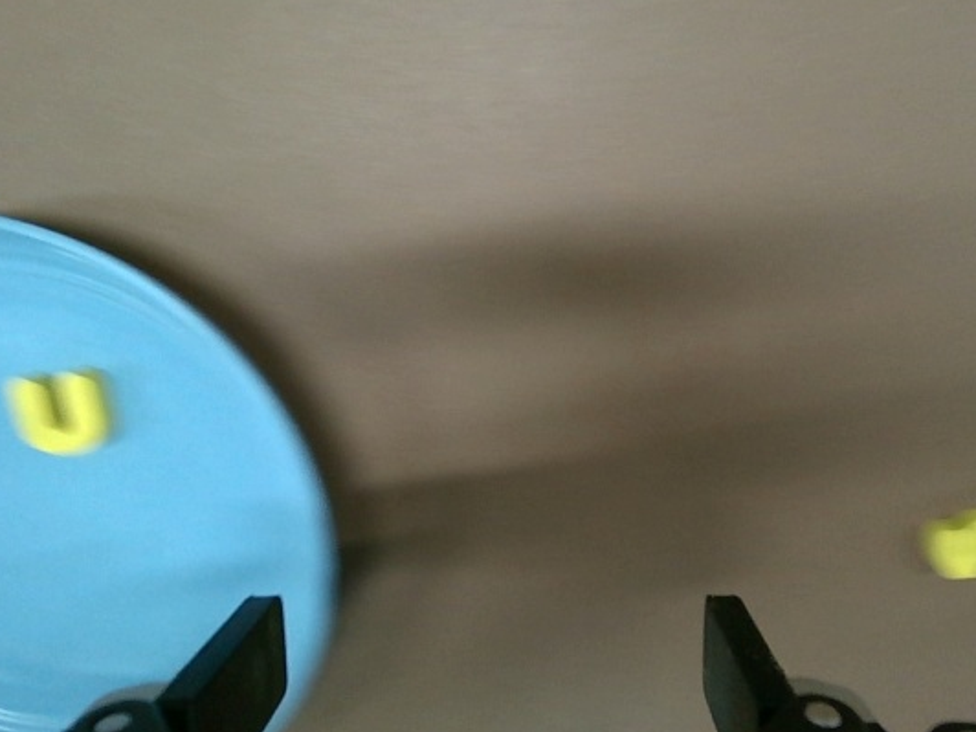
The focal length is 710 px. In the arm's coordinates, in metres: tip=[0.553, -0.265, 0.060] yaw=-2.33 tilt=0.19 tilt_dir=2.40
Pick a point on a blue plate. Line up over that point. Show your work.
Blue plate: at (134, 520)
Where the gripper would land: (508, 479)
Error right in the image ~ -0.118 m
Error up in the image ~ -0.008 m
Image right, in the arm's axes = (cos(yaw), sin(yaw)) = (cos(-2.33), sin(-2.33)) = (-0.688, -0.725)
Image up, in the arm's axes = (-sin(yaw), cos(yaw)) = (0.725, -0.688)
Move = error right * image right + error up * image up = -0.118 * (-0.688, -0.725) + (-0.008) * (0.725, -0.688) = (0.075, 0.091) m
Target = tip + move = (0.553, -0.265) + (0.075, 0.091) = (0.628, -0.174) m
Distance to move = sqrt(0.075**2 + 0.091**2) = 0.118 m
Lined up before the move (within 0.02 m)? 0.118 >= 0.02, so no
